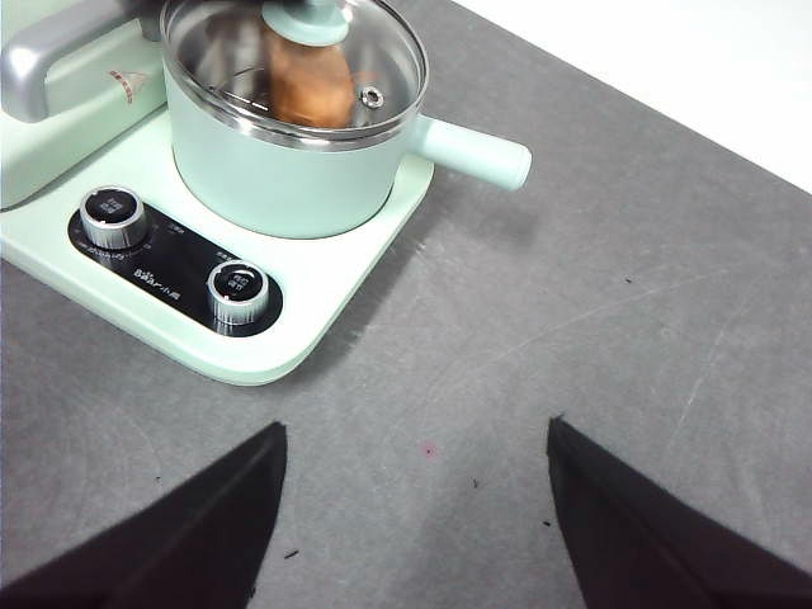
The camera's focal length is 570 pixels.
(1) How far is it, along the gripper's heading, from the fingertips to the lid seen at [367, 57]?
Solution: 30.5 cm
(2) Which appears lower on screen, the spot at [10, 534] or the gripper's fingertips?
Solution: the spot at [10, 534]
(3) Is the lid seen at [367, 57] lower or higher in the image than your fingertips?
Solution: higher
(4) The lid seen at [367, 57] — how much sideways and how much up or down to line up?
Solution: 3.2 cm left and 8.6 cm up
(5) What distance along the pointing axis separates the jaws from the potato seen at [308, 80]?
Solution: 26.6 cm
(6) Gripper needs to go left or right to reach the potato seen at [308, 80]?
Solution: left
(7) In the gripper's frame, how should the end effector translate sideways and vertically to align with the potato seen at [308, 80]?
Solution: 6.5 cm left and 7.2 cm up
